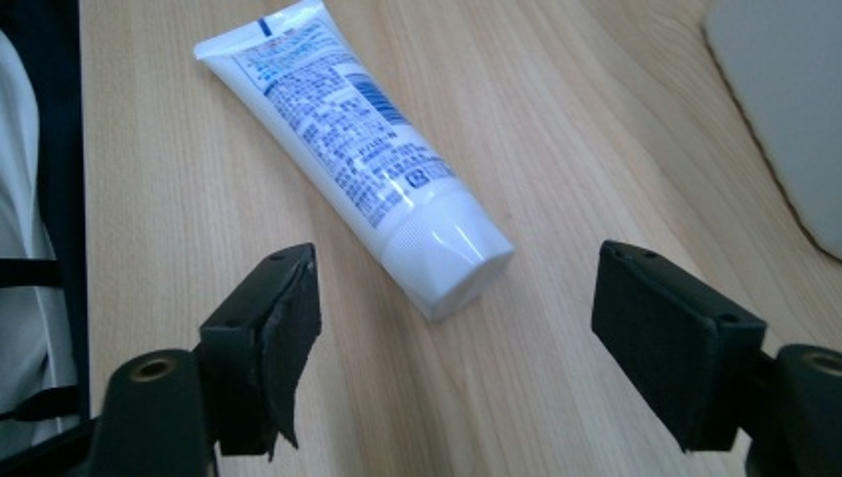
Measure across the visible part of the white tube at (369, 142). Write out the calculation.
Real size ≈ 3.9 cm
Opposite edges: (318, 188), (401, 114)
Apparent size = √((401 − 318)² + (188 − 114)²) = 111 px
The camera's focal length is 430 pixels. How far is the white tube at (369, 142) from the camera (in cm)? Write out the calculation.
Depth = focal length × real size ÷ apparent size = 430 × 3.9 ÷ 111 = 15.1 cm
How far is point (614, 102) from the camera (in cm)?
19.9
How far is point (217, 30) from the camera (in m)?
0.202
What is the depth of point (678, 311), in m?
0.072
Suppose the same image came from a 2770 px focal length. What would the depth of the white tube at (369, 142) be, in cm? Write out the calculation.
Depth = focal length × real size ÷ apparent size = 2770 × 3.9 ÷ 111 = 97.3 cm
